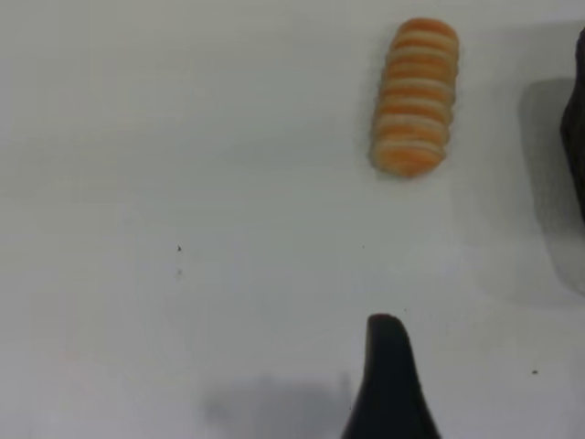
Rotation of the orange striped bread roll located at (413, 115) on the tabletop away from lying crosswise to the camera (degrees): 79
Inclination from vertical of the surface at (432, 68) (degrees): 81
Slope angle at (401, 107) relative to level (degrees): 19
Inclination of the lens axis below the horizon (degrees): 72
